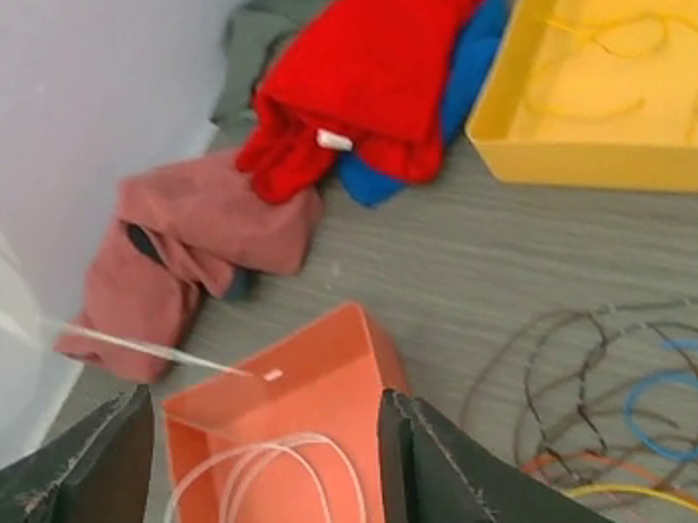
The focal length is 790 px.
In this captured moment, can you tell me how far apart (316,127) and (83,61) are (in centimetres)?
29.5

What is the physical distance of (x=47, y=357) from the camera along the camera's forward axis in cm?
82.7

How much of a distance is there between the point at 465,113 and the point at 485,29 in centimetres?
7.2

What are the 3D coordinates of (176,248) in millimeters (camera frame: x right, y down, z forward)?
(-150, -11, 672)

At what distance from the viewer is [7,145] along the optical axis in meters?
0.754

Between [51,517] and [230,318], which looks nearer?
[51,517]

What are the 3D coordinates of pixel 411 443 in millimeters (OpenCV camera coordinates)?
(10, 30, 129)

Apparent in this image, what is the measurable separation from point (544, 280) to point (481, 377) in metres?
0.084

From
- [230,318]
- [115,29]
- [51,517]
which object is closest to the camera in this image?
[51,517]

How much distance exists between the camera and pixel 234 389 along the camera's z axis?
61.7 cm

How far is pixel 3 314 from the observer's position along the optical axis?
0.780 meters

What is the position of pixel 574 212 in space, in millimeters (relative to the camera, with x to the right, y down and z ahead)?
(164, -35, 600)

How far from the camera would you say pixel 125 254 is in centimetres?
75.0

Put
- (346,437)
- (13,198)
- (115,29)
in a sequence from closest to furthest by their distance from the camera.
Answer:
(346,437), (13,198), (115,29)

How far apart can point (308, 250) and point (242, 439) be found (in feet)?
0.587

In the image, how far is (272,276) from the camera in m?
0.715

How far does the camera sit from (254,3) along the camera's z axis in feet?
2.851

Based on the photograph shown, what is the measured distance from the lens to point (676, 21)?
641 mm

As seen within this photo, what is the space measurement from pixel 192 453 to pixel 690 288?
0.385m

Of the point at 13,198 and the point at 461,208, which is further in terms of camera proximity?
the point at 13,198

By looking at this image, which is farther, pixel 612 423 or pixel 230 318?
pixel 230 318

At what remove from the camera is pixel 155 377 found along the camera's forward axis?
2.296 ft

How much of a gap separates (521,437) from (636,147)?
0.205 m
